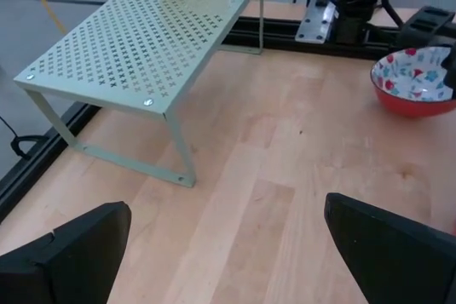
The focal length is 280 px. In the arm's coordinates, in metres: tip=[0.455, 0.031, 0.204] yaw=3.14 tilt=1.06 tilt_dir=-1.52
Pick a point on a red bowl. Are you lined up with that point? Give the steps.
Red bowl: pixel (406, 66)
Where the gripper would land, going straight down: below the picture
Gap right in the picture ≈ 0.257 m
Gap up in the picture ≈ 0.274 m
Picture right, in the arm's axes = (cos(yaw), sin(yaw)) = (cos(3.14), sin(3.14)) = (-1.000, 0.002)
Picture up, in the arm's axes = (-sin(yaw), cos(yaw)) = (-0.002, -1.000)
Move = gap right * picture right + gap up * picture up = 0.257 * (-1.000, 0.002) + 0.274 * (-0.002, -1.000) = (-0.258, -0.273) m
Goal = tip + move = (0.455, 0.031) + (-0.258, -0.273) = (0.197, -0.242) m
Length of the move = sqrt((-0.258)^2 + (-0.273)^2) = 0.376 m
Lined up (within 0.02 m)? 0.376 >= 0.02, so no
